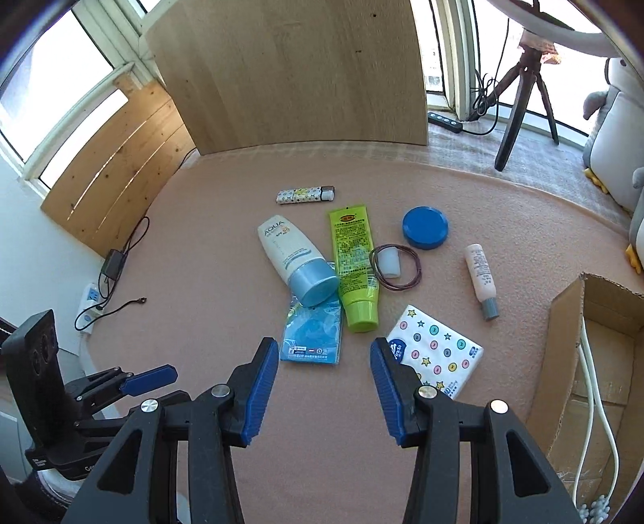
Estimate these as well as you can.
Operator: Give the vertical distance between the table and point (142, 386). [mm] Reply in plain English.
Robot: It's 85 mm up.
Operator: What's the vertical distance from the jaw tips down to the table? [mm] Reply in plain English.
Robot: I'd estimate 98 mm.
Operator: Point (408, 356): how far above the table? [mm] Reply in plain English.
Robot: Its height is 28 mm.
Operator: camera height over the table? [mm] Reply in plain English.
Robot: It's 223 mm up.
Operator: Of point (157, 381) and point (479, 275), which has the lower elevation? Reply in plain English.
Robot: Point (479, 275) is lower.
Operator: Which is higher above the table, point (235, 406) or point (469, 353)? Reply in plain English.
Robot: It's point (235, 406).
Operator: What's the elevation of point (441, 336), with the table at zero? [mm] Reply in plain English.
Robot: It's 28 mm up.
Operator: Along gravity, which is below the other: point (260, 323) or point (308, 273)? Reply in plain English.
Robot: Point (260, 323) is lower.
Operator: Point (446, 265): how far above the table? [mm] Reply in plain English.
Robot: It's 0 mm up.
